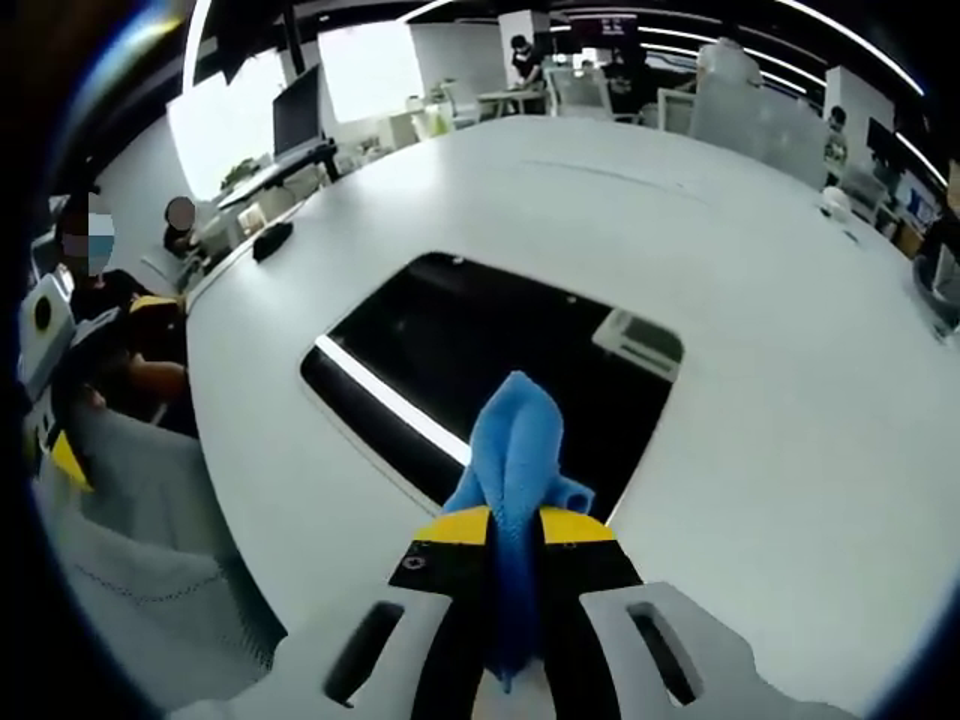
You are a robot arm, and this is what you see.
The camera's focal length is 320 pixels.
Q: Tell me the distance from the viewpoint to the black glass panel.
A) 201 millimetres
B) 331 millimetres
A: A)
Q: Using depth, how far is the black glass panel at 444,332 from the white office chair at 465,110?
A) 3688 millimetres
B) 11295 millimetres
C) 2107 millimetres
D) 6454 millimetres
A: A)
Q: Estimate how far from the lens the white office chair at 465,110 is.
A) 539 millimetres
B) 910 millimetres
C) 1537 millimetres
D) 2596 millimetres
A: D)
